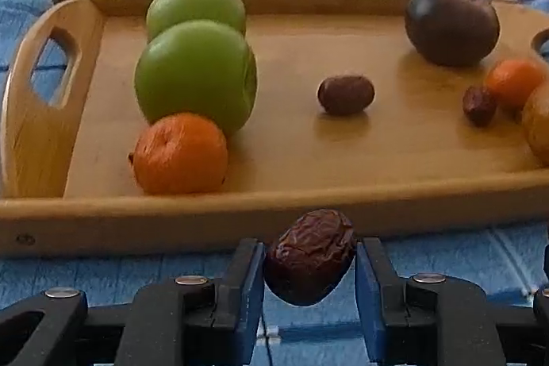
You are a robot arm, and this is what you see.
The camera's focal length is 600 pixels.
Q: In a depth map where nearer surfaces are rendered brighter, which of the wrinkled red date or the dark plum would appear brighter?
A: the wrinkled red date
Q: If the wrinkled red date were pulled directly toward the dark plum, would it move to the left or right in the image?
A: right
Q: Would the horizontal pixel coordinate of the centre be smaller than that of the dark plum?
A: yes
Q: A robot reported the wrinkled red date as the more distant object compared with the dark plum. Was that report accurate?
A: no
